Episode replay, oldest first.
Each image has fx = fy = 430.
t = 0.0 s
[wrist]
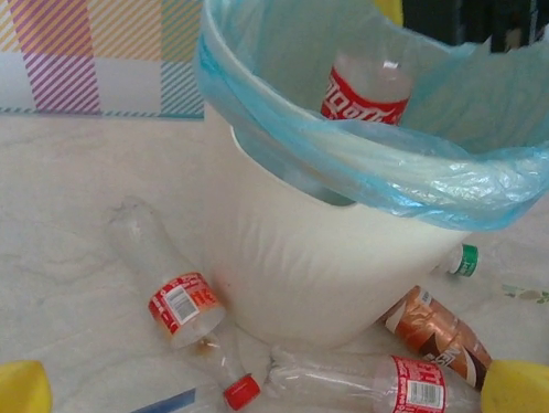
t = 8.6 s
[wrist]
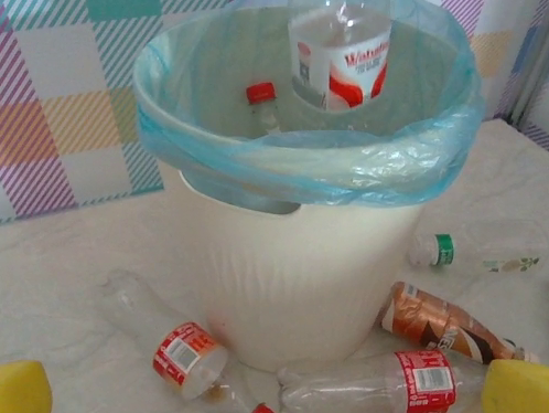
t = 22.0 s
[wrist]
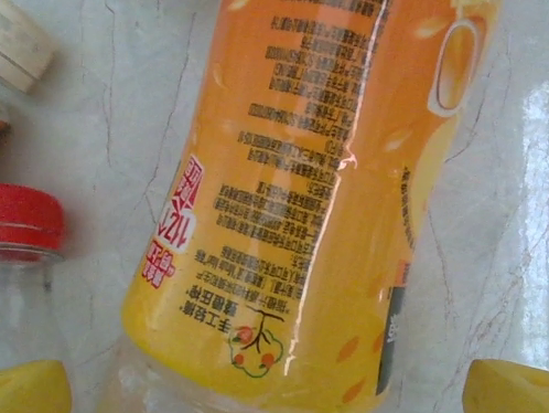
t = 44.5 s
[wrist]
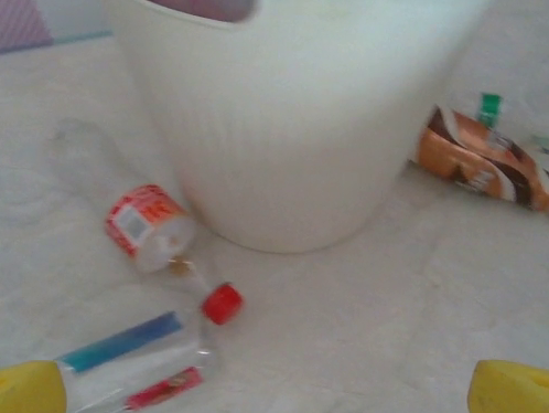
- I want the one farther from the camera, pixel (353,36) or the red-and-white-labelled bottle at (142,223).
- the red-and-white-labelled bottle at (142,223)
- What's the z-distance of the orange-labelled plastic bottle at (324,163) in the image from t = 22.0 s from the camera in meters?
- 0.074 m
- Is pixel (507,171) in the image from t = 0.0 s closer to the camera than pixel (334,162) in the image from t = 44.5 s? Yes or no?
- yes
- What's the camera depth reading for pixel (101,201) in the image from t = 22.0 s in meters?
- 0.137 m
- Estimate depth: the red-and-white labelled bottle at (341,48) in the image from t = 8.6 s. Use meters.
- 0.291 m
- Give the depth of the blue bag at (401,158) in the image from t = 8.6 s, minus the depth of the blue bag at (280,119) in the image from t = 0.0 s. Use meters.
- 0.042 m
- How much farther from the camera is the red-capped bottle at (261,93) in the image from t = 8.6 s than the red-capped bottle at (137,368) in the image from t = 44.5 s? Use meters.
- 0.163 m
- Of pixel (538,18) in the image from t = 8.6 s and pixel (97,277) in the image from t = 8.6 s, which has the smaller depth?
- pixel (97,277) in the image from t = 8.6 s
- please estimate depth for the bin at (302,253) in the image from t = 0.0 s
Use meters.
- 0.301 m
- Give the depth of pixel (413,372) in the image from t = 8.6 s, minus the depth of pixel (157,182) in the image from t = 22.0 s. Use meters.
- 0.262 m
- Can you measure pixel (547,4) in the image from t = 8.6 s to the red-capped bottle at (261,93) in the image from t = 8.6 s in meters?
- 0.634 m
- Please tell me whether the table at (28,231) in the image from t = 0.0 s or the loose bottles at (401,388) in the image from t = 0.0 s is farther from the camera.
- the table
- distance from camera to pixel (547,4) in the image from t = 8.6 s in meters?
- 0.779 m
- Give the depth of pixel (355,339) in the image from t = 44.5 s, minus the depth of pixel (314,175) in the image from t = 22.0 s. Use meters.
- 0.280 m
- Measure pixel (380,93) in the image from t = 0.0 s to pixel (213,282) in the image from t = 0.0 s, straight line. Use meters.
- 0.255 m
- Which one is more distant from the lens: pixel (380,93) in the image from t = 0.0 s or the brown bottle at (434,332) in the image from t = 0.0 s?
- the brown bottle at (434,332) in the image from t = 0.0 s
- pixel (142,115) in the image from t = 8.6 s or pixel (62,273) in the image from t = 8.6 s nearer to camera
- pixel (142,115) in the image from t = 8.6 s
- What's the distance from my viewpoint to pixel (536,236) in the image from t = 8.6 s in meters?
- 0.547 m
